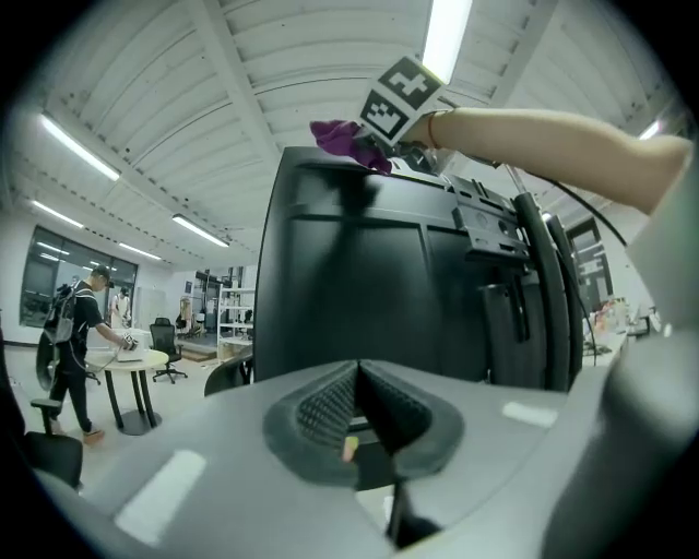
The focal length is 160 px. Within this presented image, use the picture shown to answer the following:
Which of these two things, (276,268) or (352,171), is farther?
(352,171)

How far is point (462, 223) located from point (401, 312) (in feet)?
0.557

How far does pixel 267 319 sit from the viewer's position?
0.712 feet

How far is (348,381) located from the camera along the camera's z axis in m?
0.094

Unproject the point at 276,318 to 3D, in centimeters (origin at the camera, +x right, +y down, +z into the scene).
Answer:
(-10.9, 5.8, 21.8)

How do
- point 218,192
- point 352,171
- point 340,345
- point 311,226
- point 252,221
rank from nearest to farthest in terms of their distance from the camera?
point 340,345 < point 311,226 < point 352,171 < point 218,192 < point 252,221

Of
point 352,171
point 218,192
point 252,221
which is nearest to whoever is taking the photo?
point 352,171

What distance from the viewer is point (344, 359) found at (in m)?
0.216

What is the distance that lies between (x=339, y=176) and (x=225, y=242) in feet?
10.821

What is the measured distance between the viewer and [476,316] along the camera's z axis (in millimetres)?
270

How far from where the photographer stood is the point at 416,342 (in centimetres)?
23.8

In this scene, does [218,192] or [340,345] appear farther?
[218,192]

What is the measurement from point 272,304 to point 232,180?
229.2 centimetres

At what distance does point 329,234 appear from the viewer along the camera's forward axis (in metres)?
0.266

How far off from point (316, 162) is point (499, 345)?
537 mm

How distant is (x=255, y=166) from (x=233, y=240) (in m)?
2.210

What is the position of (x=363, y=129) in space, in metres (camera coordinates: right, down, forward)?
(0.017, -0.269, 0.239)

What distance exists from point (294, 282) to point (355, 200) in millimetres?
188

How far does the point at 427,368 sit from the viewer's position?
0.749 ft

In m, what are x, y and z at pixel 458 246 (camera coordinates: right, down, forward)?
(0.217, -0.066, 0.307)

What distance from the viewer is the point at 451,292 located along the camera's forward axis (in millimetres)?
274

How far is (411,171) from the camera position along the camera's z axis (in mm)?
357

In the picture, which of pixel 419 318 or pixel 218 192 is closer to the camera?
pixel 419 318
